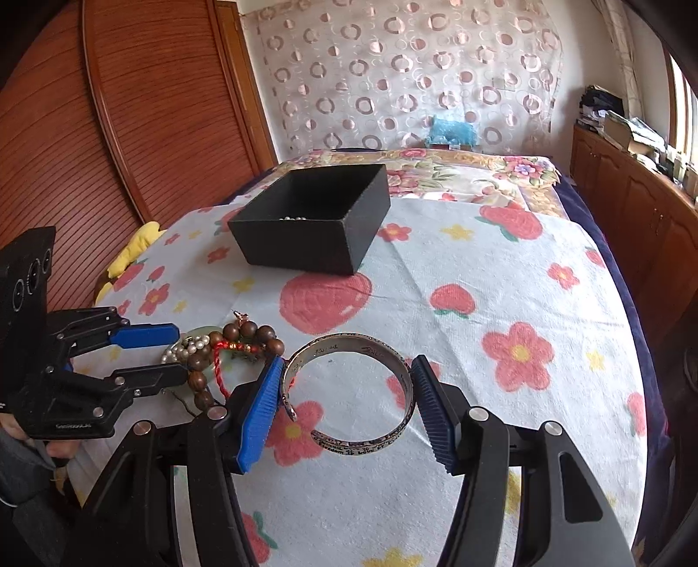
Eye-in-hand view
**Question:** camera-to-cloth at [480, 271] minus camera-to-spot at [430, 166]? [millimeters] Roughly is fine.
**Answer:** about -870 mm

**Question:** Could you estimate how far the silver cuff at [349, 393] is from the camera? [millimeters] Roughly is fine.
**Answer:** about 159 mm

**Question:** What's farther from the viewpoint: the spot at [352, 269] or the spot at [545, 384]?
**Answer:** the spot at [352, 269]

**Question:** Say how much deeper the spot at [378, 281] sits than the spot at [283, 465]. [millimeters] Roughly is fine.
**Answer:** about 92 mm

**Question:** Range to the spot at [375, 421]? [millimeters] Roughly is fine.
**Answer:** about 143 mm

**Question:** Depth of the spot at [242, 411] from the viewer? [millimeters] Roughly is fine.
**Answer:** about 76 mm

